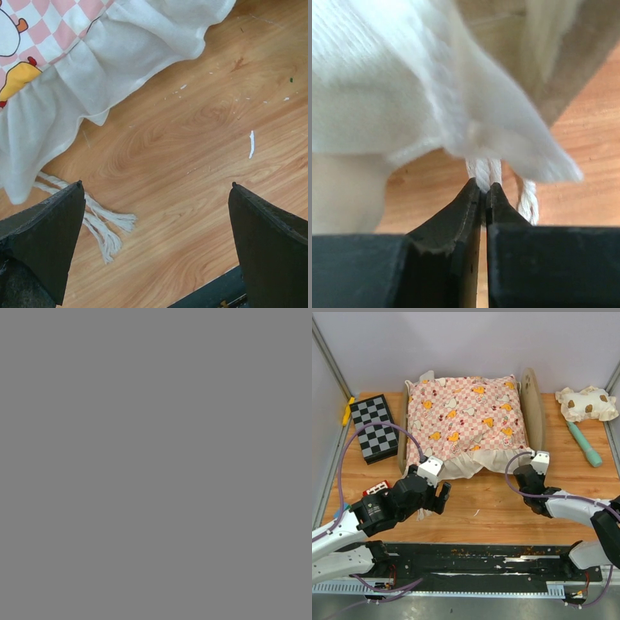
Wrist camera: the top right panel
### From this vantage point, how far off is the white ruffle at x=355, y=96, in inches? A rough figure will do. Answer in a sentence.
The camera is separated from the white ruffle at x=355, y=96 by 3 inches.

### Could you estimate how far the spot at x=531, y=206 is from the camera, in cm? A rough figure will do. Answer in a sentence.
From the lens, the spot at x=531, y=206 is about 17 centimeters away.

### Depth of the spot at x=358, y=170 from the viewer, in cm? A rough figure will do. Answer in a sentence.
Measured from the camera, the spot at x=358, y=170 is 11 centimeters away.

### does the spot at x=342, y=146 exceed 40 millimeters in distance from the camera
yep

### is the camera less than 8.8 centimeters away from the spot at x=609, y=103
nope

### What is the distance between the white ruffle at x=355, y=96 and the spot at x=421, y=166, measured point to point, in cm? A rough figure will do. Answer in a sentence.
A string stretched from the white ruffle at x=355, y=96 to the spot at x=421, y=166 would measure 11 centimeters.

